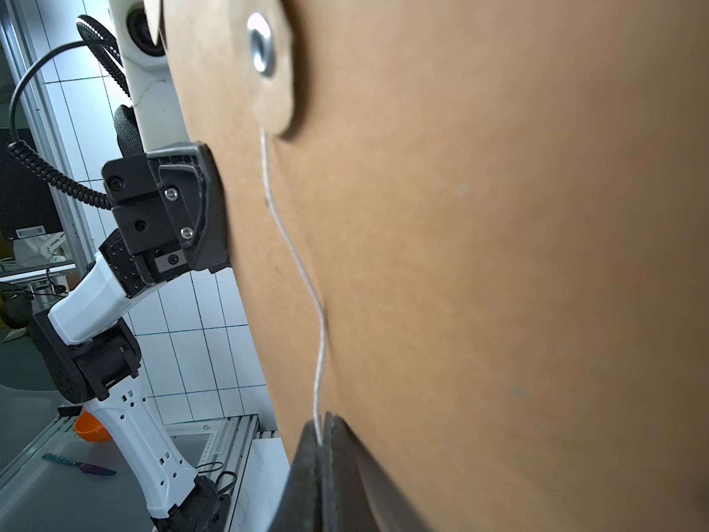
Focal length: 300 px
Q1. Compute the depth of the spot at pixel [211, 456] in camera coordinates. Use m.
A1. 0.658 metres or so.

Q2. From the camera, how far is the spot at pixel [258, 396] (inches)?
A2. Roughly 29.6 inches from the viewpoint.

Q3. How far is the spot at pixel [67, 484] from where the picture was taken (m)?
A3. It's about 0.590 metres away.

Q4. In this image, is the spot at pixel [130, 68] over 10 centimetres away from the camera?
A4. yes

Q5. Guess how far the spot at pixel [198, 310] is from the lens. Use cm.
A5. Depth: 66.2 centimetres.

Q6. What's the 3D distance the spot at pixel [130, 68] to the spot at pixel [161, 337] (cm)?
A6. Roughly 67.5 centimetres in a straight line.

